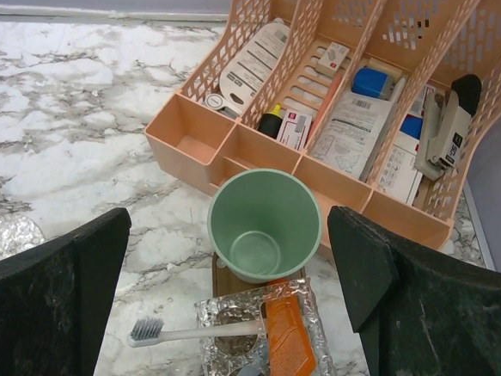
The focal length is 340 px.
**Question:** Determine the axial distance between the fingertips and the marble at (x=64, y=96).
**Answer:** Still 0.318 m.

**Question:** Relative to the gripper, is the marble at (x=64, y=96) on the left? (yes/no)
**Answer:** Yes

